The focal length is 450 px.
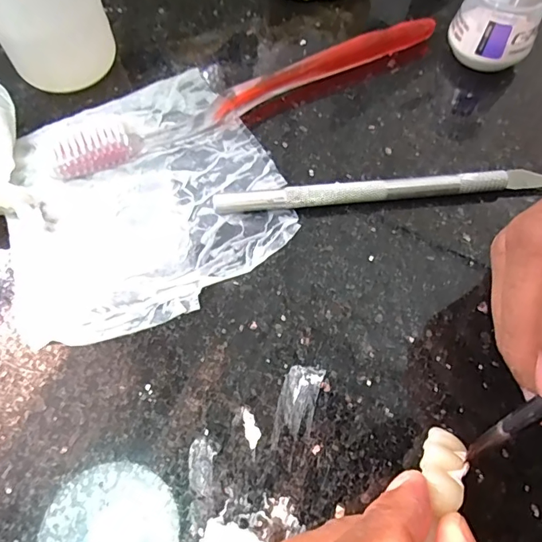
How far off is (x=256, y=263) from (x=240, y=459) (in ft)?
0.226

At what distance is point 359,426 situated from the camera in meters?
0.144

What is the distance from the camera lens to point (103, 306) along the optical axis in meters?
0.164

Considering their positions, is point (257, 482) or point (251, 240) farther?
point (251, 240)

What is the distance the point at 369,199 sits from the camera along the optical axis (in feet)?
0.589

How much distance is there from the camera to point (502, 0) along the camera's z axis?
18.7cm

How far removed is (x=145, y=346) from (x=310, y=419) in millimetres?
61

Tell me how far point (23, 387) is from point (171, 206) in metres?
0.084

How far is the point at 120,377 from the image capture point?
0.499 ft

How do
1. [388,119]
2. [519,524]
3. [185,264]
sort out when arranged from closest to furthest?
[519,524] → [185,264] → [388,119]

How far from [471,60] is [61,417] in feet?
0.740

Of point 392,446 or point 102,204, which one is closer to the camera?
point 392,446

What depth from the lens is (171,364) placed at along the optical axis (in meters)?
0.154

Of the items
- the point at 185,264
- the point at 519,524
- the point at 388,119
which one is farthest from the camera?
the point at 388,119

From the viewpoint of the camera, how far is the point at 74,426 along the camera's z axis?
145mm

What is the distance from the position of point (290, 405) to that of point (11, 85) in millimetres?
198

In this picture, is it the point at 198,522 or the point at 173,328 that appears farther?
the point at 173,328

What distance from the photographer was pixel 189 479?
138 mm

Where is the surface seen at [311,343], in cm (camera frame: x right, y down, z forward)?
(1.4, 2.5, 15.7)

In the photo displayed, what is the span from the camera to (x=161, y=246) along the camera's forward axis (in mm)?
175

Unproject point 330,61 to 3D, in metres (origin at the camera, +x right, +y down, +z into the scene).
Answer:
(0.028, -0.098, 0.211)

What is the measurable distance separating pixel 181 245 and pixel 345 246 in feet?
0.208

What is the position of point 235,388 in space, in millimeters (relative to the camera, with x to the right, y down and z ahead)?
(-12, 39, 150)
